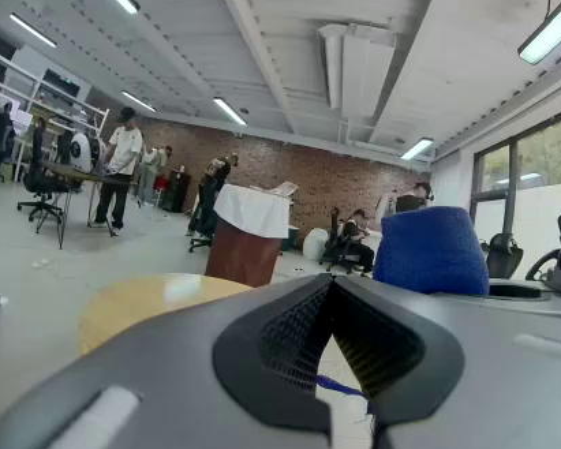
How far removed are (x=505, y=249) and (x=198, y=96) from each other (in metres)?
5.239

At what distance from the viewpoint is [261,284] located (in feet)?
4.131

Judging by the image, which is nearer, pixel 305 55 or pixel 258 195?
pixel 258 195

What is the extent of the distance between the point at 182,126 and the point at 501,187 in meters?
6.939

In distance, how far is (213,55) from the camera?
7.828ft

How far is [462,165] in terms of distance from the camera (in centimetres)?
252.1

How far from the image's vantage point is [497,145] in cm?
185.1

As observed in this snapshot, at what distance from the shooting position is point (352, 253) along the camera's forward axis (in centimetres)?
353.8

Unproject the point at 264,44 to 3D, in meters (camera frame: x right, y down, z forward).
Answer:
(-0.315, -2.122, 1.927)

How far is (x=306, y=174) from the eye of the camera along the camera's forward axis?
4366 mm

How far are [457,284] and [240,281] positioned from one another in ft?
4.012

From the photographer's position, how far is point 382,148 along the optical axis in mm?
3682

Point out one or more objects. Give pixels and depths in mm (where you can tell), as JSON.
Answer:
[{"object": "table", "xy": [148, 307]}, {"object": "blue cloth", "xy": [432, 249], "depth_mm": 110}]

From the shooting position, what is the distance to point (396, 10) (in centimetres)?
93.2

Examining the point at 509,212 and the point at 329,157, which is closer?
the point at 509,212

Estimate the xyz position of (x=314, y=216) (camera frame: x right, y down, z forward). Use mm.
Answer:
(709, -163, 4330)

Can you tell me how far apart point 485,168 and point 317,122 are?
10.473 feet

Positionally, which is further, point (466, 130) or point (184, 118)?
point (184, 118)
